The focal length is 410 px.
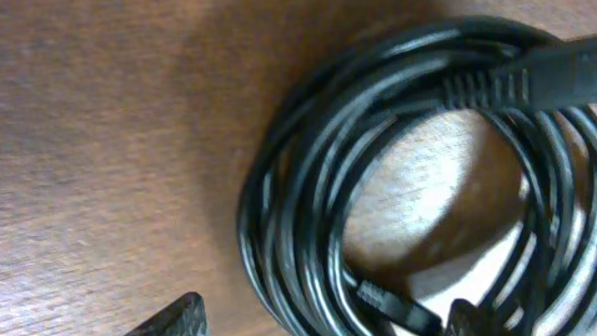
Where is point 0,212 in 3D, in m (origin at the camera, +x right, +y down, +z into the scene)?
(-0.083, 0.013, 0.120)

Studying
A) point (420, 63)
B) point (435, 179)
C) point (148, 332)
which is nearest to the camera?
point (148, 332)

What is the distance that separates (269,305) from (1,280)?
0.080 meters

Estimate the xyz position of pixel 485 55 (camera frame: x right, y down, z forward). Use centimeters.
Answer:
(4.7, -2.8, 9.9)

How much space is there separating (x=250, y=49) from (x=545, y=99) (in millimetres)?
78

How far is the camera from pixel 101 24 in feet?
0.355

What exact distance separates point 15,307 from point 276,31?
116mm

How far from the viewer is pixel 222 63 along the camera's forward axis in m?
0.117

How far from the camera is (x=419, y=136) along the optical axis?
136 millimetres

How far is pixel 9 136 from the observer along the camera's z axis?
0.114 m

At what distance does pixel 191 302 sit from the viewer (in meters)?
0.087

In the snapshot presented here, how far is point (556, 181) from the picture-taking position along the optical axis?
12.5 centimetres

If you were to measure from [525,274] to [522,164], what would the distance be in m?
0.041

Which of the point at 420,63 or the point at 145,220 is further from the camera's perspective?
the point at 145,220

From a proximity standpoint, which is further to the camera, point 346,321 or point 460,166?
point 460,166

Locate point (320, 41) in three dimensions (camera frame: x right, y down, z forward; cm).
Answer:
(0.7, -3.7, 12.0)

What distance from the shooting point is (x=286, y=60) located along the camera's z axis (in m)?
0.120

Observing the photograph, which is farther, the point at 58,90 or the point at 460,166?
the point at 460,166

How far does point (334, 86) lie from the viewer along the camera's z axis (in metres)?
0.107

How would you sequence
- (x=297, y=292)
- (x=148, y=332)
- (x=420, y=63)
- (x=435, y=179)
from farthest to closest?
(x=435, y=179) > (x=297, y=292) > (x=420, y=63) > (x=148, y=332)

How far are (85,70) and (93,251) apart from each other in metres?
0.055

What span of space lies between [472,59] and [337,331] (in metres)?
0.087

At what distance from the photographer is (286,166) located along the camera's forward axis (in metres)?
0.121
